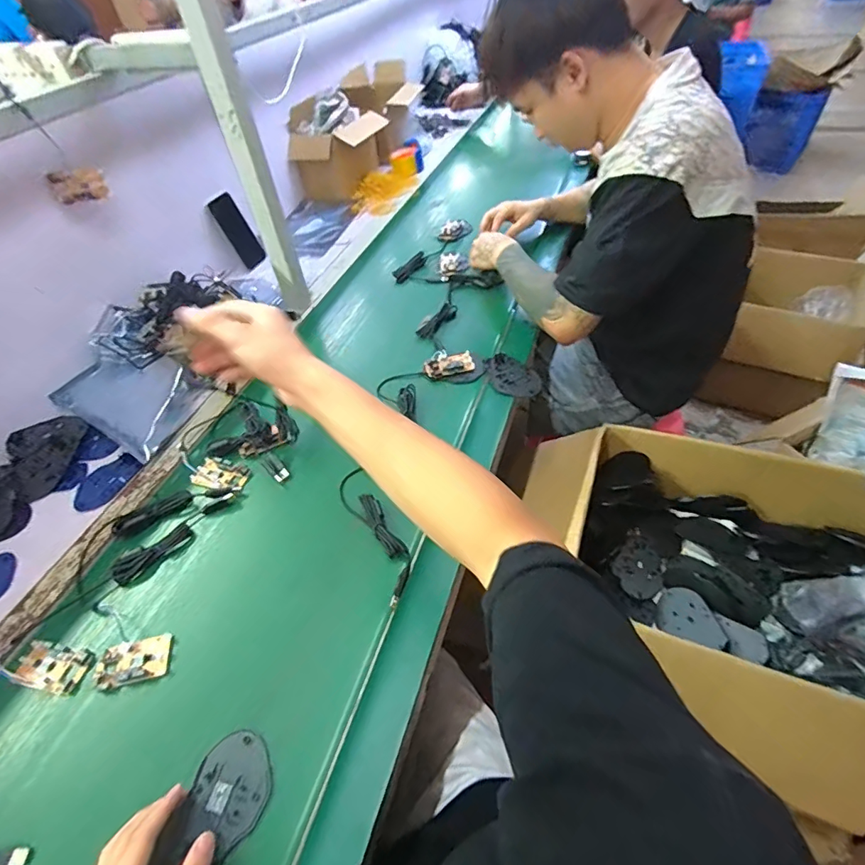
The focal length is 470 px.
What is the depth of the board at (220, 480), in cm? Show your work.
Opposite edges: (189, 477), (250, 476)
Actual size ≈ 9.1 cm
Apparent size = √((250 − 189)² + (477 − 476)²) = 61 px
Distance from the camera = focal length × actual size / apparent size = 470 × 9.1 / 61 = 70.1 cm
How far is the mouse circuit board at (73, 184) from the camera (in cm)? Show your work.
Opposite edges: (50, 190), (106, 182)
Actual size ≈ 9.5 cm
Apparent size = √((106 − 50)² + (190 − 182)²) = 57 px
Distance from the camera = focal length × actual size / apparent size = 470 × 9.5 / 57 = 78.3 cm
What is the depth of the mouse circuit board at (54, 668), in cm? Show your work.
Opposite edges: (5, 665), (81, 681)
Actual size ≈ 8.9 cm
Apparent size = √((81 − 5)² + (681 − 665)²) = 78 px
Distance from the camera = focal length × actual size / apparent size = 470 × 8.9 / 78 = 53.6 cm
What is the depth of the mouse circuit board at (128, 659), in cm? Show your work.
Opposite edges: (93, 673), (172, 652)
Actual size ≈ 9.2 cm
Apparent size = √((172 − 93)² + (673 − 652)²) = 82 px
Distance from the camera = focal length × actual size / apparent size = 470 × 9.2 / 82 = 52.7 cm
